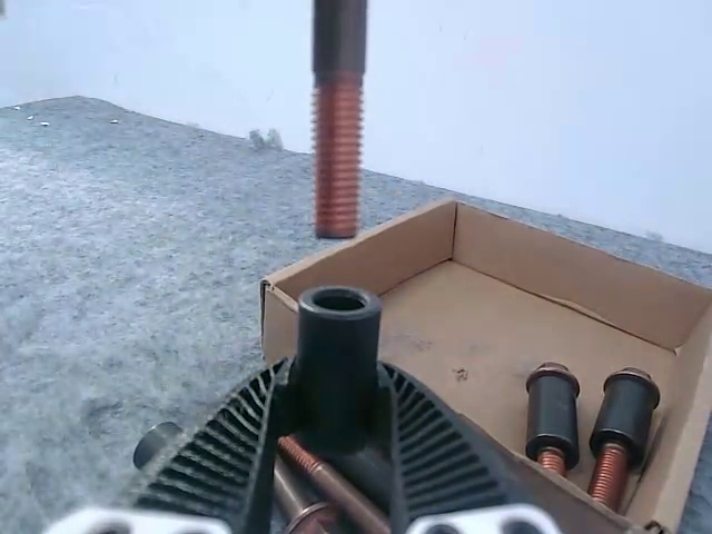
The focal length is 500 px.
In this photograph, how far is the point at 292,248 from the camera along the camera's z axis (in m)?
0.326

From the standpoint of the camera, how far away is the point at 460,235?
31.1 cm

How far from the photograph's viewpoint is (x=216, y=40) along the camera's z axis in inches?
19.77

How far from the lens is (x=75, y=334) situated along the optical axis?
234 mm

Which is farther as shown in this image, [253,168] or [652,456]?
[253,168]

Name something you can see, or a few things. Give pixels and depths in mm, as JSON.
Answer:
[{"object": "sleeve", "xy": [339, 335], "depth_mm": 107}]

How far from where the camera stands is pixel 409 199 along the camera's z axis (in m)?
0.418

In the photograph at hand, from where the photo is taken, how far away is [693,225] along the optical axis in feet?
1.203

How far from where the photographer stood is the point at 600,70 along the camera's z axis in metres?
0.357

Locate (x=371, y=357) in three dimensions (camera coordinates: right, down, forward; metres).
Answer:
(0.001, 0.020, 0.112)

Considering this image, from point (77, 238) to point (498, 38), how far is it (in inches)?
12.89

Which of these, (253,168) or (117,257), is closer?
(117,257)

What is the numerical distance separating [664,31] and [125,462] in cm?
39.0

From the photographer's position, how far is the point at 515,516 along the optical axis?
7.3 centimetres

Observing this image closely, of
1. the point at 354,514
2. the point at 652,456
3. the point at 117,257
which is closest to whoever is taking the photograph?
the point at 354,514

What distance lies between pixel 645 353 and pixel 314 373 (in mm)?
209

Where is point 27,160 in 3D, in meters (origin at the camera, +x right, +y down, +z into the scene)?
(-0.291, -0.092, 0.430)

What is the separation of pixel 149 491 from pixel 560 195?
0.388 metres
